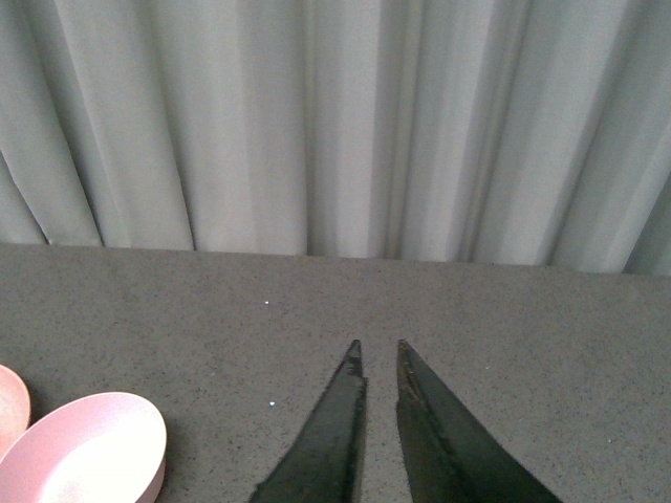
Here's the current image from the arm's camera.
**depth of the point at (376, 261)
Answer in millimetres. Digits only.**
646

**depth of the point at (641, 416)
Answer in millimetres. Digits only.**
410

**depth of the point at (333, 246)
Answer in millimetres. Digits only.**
655

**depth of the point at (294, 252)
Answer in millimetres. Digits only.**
646

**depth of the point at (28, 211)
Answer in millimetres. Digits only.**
622

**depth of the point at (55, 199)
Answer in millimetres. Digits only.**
599

